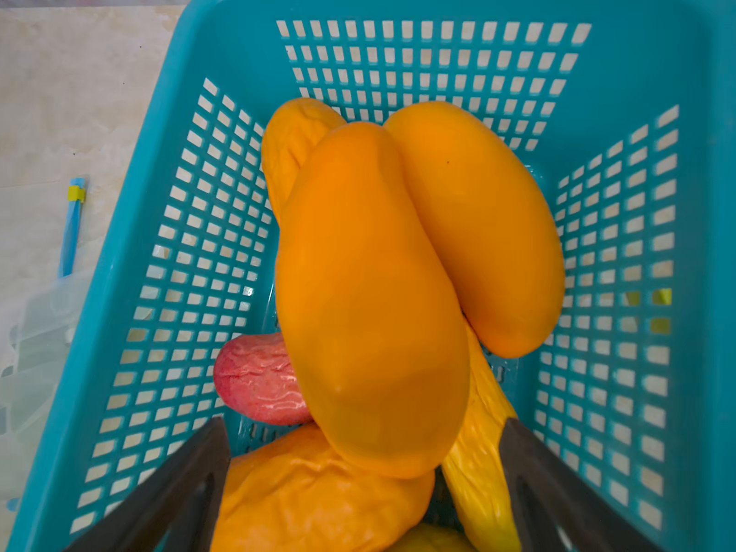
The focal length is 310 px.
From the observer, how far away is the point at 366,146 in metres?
0.14

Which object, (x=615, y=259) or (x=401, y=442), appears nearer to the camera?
(x=401, y=442)

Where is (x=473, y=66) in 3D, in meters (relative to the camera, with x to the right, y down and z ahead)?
(0.057, -0.106, 0.164)

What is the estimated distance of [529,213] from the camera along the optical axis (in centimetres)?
15.6

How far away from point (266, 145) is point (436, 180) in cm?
10.5

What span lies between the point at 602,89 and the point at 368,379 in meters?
0.17

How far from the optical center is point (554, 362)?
176mm

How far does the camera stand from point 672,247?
121mm

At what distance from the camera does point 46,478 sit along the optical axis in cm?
13.4

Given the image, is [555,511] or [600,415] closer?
[555,511]

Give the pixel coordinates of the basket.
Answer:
(725,190)

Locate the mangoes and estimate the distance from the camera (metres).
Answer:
[367, 295], 0.115 metres

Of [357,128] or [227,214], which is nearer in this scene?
[357,128]

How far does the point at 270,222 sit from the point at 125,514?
0.19m

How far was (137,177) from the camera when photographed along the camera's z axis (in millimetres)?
150

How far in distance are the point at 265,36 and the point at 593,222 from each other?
0.21m

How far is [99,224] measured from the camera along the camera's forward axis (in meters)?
0.28

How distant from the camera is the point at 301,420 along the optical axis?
18.0 centimetres

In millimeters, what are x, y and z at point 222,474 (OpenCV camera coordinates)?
(-44, 56, 96)
